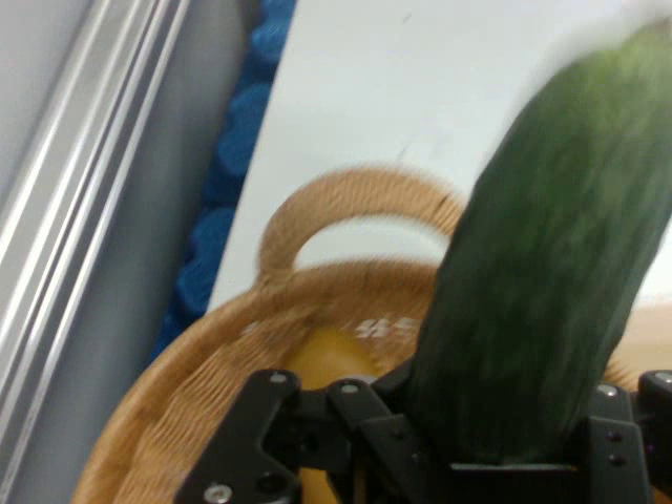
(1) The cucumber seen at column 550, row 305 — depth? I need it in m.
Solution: Approximately 0.104 metres.
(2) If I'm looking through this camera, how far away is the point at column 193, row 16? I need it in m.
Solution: Estimated at 0.672 metres.
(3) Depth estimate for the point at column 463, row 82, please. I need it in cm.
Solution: Close to 45.3 centimetres.
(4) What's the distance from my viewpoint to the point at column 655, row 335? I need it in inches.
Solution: Somewhere near 14.2 inches.
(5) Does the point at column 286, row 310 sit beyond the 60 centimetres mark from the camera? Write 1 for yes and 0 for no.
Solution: 0
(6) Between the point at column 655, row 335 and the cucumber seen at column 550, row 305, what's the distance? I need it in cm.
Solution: Around 29.5 centimetres.
